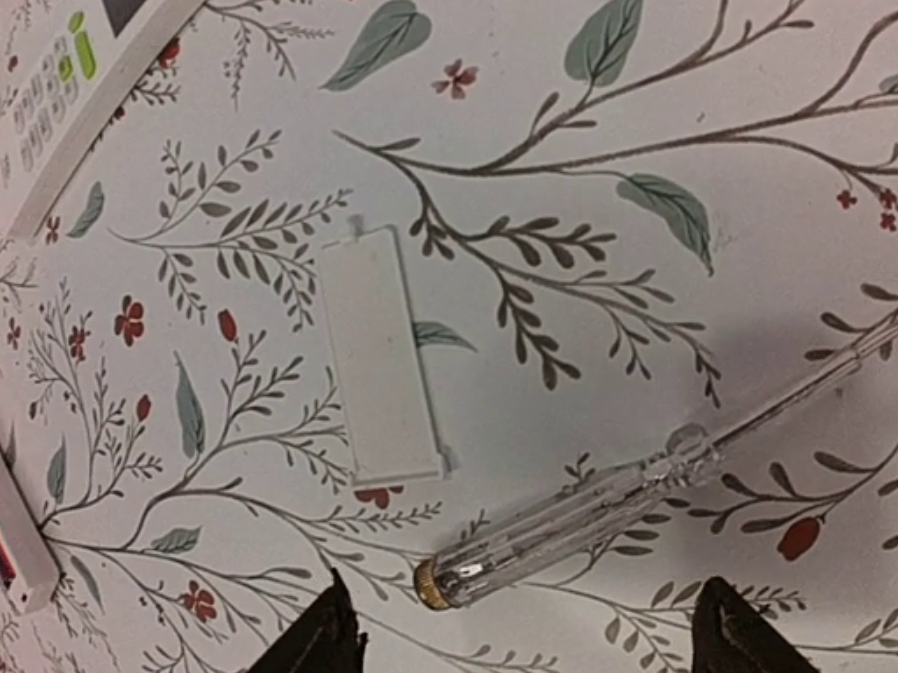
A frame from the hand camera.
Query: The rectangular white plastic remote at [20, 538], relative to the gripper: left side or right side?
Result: To line up with the rectangular white plastic remote at [20, 538], the gripper must shift left.
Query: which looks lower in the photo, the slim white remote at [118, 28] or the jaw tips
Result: In the photo, the jaw tips appear lower than the slim white remote at [118, 28].
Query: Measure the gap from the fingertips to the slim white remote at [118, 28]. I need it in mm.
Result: The straight-line distance between the gripper tips and the slim white remote at [118, 28] is 214 millimetres.
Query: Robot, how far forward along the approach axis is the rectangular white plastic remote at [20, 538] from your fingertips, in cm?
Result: In the pointing direction, the distance still to close between the jaws and the rectangular white plastic remote at [20, 538] is 6.5 centimetres.
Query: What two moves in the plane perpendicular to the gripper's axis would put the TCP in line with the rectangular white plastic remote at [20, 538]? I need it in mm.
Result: In gripper coordinates, pointing the fingers straight at the rectangular white plastic remote at [20, 538] calls for a shift of 221 millimetres to the left and 86 millimetres down.
